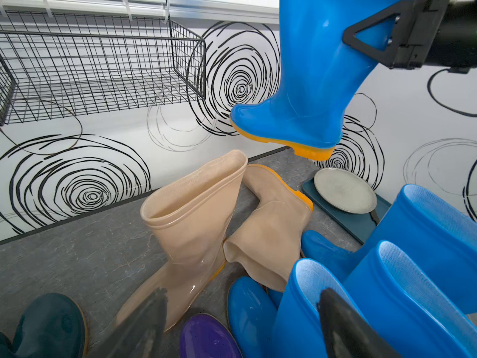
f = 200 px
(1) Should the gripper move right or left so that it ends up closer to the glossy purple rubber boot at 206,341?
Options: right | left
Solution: left
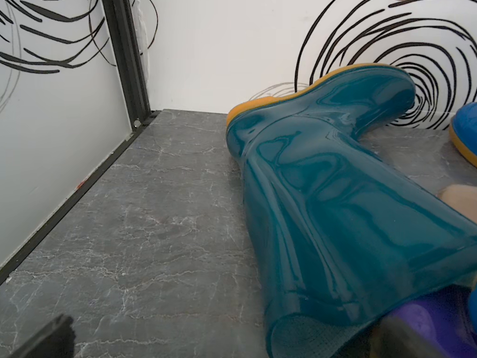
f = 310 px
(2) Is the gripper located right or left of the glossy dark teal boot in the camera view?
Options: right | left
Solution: left
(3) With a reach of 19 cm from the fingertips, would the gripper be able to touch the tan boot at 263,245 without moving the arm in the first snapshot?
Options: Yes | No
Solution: No
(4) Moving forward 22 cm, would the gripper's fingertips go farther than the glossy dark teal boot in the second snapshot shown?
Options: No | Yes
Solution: Yes
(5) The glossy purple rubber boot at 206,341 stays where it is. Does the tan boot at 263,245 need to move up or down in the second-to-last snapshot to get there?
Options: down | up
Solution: down
